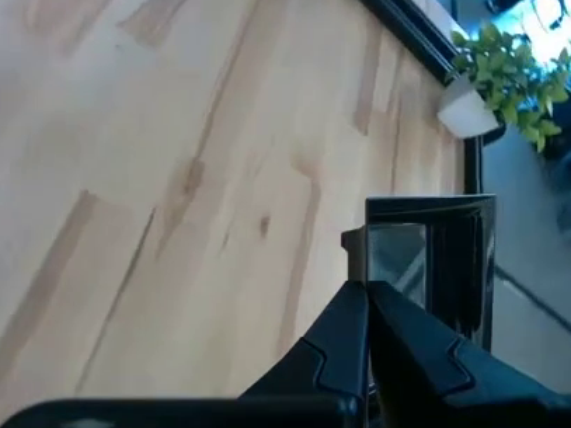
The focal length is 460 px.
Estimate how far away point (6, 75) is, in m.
0.267
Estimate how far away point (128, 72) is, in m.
0.324
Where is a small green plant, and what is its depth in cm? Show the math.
Position in the image: (521, 84)
Opposite edges: (453, 66), (560, 102)
Span in pixels = √((560 − 453)² + (102 − 66)²) = 113 px
Real span ≈ 14.2 cm
Distance from the camera = focal length × real span ÷ span in pixels = 460 × 14.2 ÷ 113 = 57.8 cm
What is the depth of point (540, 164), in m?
3.433
